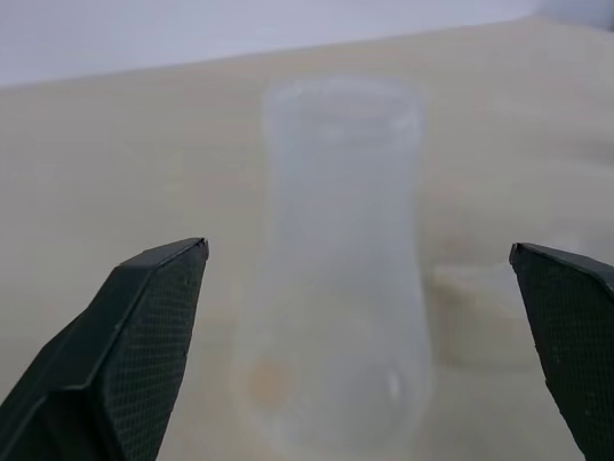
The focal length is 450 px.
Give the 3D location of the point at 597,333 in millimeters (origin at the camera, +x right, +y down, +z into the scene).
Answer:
(46, 16, 69)

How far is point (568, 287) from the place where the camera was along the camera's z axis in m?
0.08

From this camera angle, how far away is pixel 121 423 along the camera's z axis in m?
0.06

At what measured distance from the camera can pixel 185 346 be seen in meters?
0.09

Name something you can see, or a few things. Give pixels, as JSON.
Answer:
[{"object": "funnel", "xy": [484, 308]}, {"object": "bottle", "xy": [341, 296]}]

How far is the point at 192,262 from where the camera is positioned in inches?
3.74

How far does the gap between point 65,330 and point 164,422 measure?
2.4 centimetres

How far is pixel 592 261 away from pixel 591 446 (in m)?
0.03

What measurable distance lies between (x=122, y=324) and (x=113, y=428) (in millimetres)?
14

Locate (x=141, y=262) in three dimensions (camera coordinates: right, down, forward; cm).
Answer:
(-2.8, 0.5, 7.8)

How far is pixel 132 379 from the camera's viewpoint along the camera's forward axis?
6.6cm

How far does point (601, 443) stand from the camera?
68 millimetres

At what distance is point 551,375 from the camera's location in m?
0.08

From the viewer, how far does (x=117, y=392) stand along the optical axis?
0.06m
